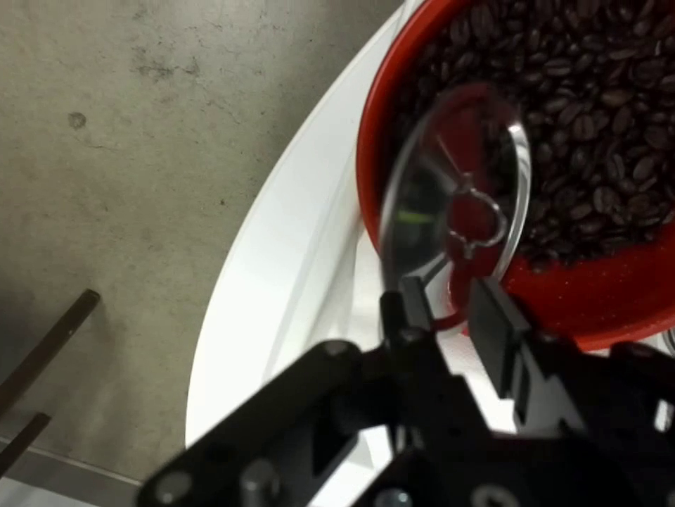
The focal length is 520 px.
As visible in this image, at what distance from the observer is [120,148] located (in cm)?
107.5

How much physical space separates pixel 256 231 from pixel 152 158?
881mm

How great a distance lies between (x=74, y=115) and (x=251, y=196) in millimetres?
388

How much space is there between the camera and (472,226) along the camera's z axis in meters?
0.186

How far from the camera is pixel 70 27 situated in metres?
0.988

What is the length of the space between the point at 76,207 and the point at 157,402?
1.808ft

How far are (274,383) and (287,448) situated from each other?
1.8 cm

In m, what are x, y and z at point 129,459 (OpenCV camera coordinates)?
(-0.591, 0.585, 1.483)

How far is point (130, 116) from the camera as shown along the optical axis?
104.4cm

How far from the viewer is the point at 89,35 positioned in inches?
38.94

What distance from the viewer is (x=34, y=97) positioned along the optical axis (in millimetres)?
1054

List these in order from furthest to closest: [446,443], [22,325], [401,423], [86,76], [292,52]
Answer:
[22,325] → [86,76] → [292,52] → [401,423] → [446,443]

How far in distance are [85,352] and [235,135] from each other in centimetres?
71.3

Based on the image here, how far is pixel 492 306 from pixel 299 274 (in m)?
0.141

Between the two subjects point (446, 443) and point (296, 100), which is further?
point (296, 100)

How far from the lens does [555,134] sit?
0.207 m

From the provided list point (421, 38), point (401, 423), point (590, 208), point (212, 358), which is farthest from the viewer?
point (212, 358)

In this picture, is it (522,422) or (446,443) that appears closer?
(446,443)

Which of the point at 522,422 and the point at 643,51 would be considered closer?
the point at 522,422

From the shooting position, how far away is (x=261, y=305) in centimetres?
29.8

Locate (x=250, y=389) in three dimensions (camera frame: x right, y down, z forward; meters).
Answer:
(-0.054, 0.085, 0.322)

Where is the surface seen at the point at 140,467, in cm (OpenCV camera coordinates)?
(-56.2, 61.4, 149.4)

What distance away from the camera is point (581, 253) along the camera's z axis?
23.2 cm
